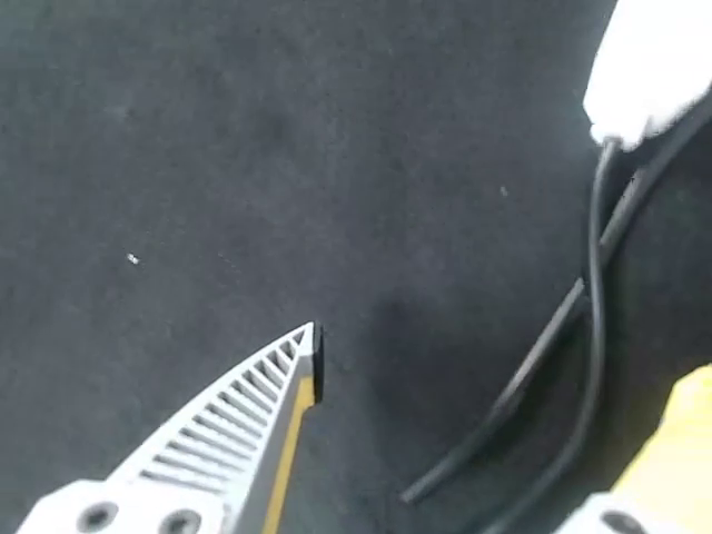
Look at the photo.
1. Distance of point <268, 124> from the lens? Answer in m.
0.162 metres
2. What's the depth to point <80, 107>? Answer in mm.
184 millimetres
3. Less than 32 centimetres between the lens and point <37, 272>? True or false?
true
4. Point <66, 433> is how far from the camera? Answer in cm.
16.9 centimetres
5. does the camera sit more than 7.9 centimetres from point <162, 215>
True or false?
true
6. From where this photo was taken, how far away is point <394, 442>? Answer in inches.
5.4 inches
